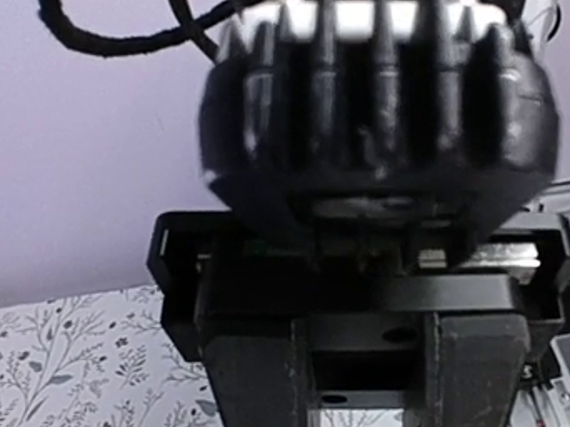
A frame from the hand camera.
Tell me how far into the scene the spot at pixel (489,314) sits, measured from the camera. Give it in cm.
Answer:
10.8
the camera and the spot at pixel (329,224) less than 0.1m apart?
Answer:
yes
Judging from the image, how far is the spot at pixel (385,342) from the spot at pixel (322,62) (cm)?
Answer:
8.6
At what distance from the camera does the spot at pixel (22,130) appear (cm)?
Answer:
69.1
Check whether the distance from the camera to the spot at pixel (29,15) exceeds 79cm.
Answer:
no
